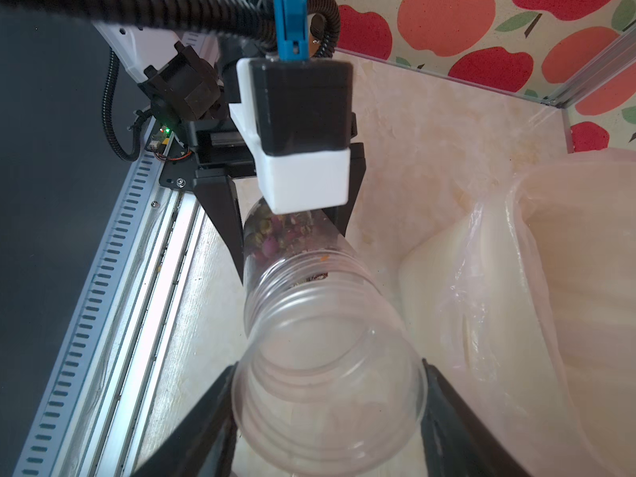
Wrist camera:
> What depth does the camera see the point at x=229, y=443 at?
The point at x=229, y=443 sits 9.0 cm from the camera.
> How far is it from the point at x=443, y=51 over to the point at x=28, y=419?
A string stretched from the point at x=443, y=51 to the point at x=28, y=419 would measure 90.9 cm.
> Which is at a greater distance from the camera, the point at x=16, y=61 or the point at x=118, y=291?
Comparing the point at x=118, y=291 and the point at x=16, y=61, the more distant object is the point at x=16, y=61.
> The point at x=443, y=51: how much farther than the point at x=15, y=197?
The point at x=443, y=51 sits deeper in the scene than the point at x=15, y=197, by 15.9 cm.
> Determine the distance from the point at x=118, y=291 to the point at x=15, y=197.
Between the point at x=118, y=291 and the point at x=15, y=197, the distance is 21.0 cm.
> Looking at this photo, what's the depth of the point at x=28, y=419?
The point at x=28, y=419 has a depth from the camera of 35.6 cm.
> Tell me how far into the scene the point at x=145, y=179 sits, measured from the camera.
The distance between the lens and the point at x=145, y=179 is 44.3 cm.
